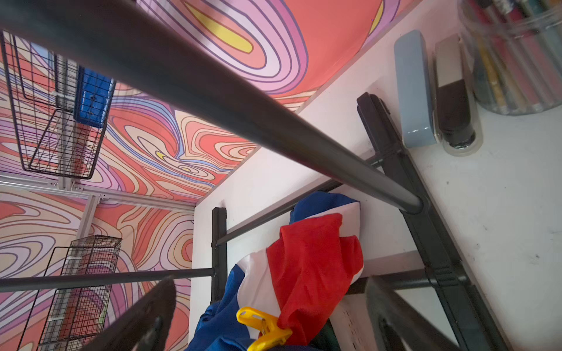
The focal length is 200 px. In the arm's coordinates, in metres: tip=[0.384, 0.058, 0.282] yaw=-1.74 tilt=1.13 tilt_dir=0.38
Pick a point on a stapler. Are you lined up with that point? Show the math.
Stapler: at (416, 91)
Going straight down, the gripper lands at: (415, 278)
Error right in the picture ≈ 0.062 m
Error up in the picture ≈ 0.217 m
Picture right, in the arm's axes = (cos(yaw), sin(yaw)) = (cos(-1.74), sin(-1.74)) = (-0.168, -0.986)
Picture up, in the arm's axes = (-sin(yaw), cos(yaw)) = (0.986, -0.168)
Move = error right · picture right + error up · picture up = 0.062 · (-0.168, -0.986) + 0.217 · (0.986, -0.168) = (0.204, -0.098) m
New position = tip + move = (0.384, 0.058) + (0.204, -0.098) = (0.588, -0.040) m
Length of the move = √(0.204² + (-0.098)²) = 0.226 m
Lined up (within 0.02 m)? 0.226 ≥ 0.02, so no
